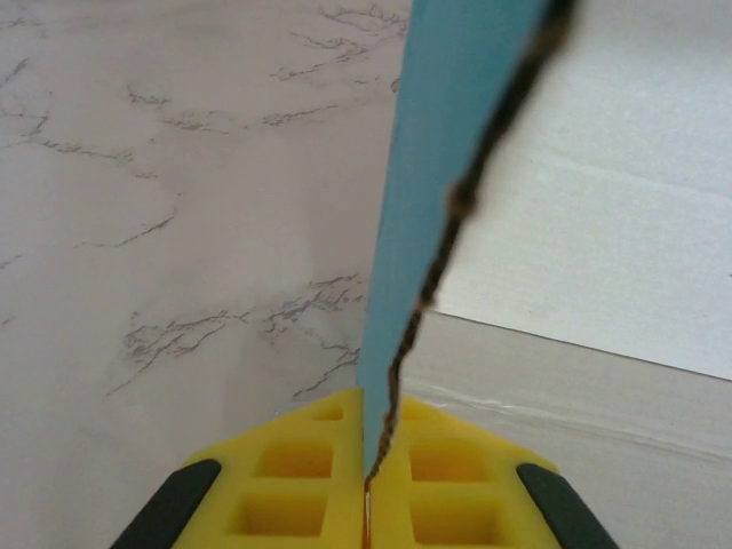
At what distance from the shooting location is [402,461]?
0.064m

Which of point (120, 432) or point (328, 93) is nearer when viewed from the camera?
point (120, 432)

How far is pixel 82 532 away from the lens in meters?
0.096

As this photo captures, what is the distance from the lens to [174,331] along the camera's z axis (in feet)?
0.400

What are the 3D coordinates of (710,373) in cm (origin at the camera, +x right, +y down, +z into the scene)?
(10.4, 3.0, 13.4)

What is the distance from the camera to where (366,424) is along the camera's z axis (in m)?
0.075

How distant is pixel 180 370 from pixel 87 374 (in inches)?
0.89

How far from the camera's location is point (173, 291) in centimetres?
12.8

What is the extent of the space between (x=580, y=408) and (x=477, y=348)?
0.033 meters

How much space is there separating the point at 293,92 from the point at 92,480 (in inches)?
5.88

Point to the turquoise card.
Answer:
(445,137)

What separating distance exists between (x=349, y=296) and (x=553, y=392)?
0.210 feet

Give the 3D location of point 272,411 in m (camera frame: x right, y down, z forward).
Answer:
(-0.023, 0.035, 0.114)

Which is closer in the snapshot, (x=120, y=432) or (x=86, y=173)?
(x=120, y=432)

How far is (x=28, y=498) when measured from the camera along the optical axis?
98 millimetres

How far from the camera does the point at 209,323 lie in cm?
12.4

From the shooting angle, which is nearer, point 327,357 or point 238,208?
point 327,357

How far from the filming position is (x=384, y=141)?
173 millimetres
